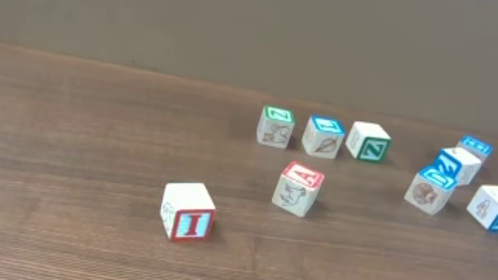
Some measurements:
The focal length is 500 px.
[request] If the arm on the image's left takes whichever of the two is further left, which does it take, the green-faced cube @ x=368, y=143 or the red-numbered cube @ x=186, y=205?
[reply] the red-numbered cube
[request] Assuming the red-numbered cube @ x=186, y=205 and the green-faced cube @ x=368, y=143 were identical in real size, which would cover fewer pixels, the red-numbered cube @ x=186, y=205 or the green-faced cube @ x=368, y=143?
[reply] the green-faced cube
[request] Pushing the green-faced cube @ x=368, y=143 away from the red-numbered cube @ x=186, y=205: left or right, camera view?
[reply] right
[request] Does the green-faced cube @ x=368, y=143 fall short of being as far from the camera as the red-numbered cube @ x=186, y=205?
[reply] no
